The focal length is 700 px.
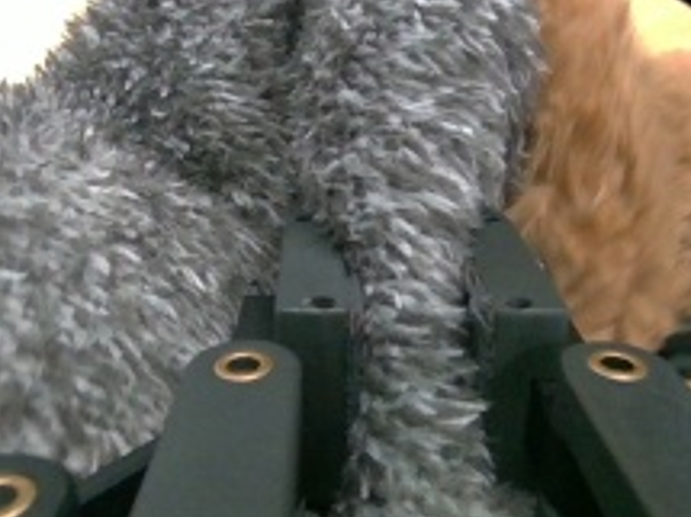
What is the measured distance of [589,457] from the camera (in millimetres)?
67

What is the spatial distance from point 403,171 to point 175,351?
61 mm

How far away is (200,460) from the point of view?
2.43 inches

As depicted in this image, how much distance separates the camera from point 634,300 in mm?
147

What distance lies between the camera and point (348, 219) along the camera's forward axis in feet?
0.32

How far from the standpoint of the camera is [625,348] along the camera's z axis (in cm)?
7.9

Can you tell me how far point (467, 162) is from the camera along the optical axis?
0.10 m

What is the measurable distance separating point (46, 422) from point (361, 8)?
0.09 metres

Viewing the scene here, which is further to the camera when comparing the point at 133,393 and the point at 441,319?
the point at 133,393

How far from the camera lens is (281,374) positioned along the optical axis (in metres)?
0.07

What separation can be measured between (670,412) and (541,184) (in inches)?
2.95

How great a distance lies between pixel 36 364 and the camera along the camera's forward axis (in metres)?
0.12

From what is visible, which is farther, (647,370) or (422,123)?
(422,123)

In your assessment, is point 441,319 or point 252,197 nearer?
point 441,319

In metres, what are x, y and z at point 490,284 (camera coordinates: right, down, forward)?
(0.018, 0.003, 0.089)

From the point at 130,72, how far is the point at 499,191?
0.11 meters

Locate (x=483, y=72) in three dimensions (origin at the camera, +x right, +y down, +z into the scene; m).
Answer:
(0.021, -0.028, 0.106)
